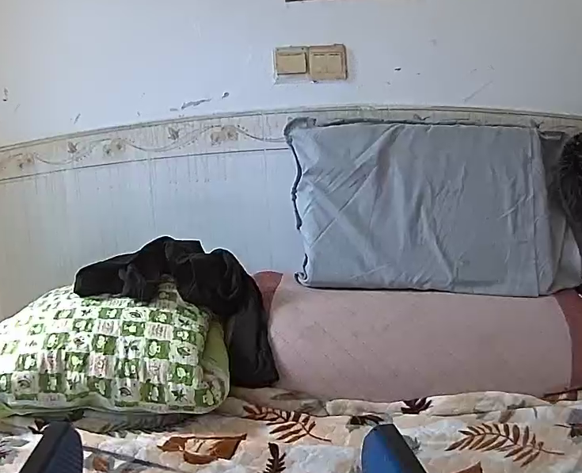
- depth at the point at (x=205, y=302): 0.960 metres
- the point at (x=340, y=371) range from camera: 0.890 metres
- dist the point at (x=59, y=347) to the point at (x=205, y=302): 0.306 metres
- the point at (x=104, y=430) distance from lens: 0.765 metres
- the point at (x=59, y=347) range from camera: 0.778 metres
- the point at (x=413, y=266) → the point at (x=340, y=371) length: 0.274 metres
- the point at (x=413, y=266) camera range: 1.000 metres
